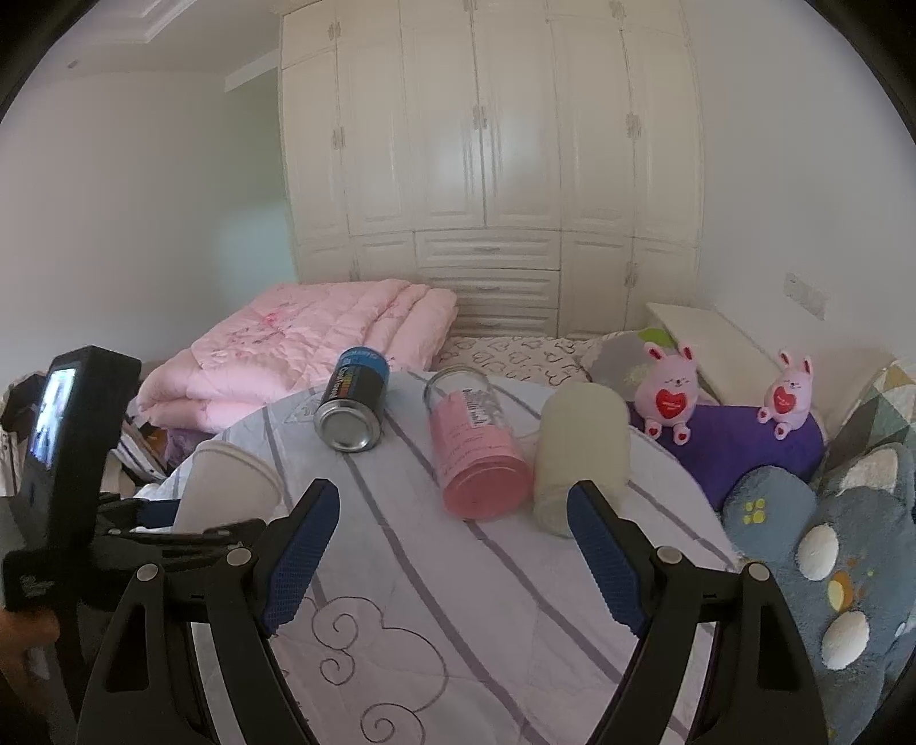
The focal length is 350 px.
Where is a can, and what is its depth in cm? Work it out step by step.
Location: (348, 417)
Edges: (324, 395), (383, 403)
Size in pixels = sqrt((383 - 324)**2 + (403 - 395)**2) = 60 px
Physical size ~ 5.6 cm
Depth = focal length * physical size / size in pixels = 350 * 5.6 / 60 = 32.7 cm
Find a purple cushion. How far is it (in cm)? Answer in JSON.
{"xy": [730, 443], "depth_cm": 48.8}
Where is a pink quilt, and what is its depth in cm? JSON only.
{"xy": [281, 345], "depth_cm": 96.0}
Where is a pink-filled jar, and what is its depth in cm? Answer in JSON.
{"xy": [481, 471], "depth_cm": 22.7}
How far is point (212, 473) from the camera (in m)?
0.175
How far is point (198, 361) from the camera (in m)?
0.914
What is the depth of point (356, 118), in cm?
144.5
